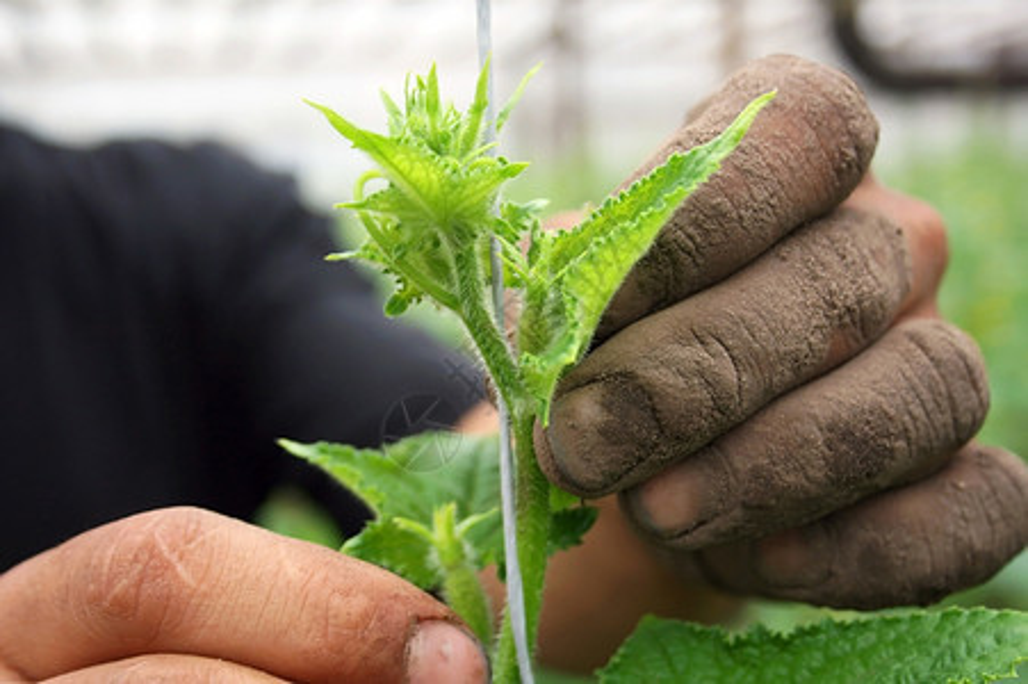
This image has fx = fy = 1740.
- front-most of the hairy stem at (486, 327), point (940, 356): The hairy stem at (486, 327).
- the green leaf at (605, 258) depth: 26.0 cm.
- dist the hairy stem at (486, 327) to the green leaf at (605, 258): 2.2 cm.
